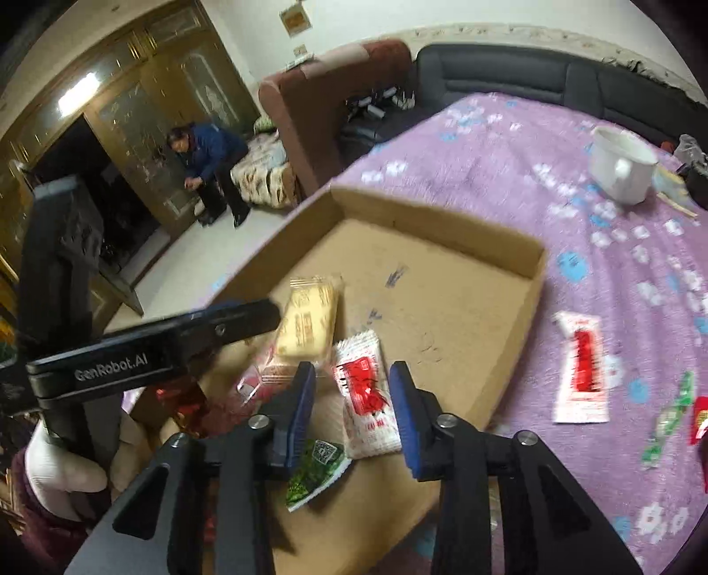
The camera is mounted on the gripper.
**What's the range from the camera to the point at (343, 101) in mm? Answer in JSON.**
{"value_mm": 1069}

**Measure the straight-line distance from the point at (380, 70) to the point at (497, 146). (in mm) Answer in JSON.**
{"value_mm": 1296}

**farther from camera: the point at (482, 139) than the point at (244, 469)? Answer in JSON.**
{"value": true}

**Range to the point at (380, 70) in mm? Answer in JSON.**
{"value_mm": 1078}

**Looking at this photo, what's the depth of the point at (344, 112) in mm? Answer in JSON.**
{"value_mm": 1108}

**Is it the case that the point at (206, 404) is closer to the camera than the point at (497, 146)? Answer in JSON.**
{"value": true}

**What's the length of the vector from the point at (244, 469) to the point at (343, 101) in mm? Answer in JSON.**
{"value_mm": 1425}

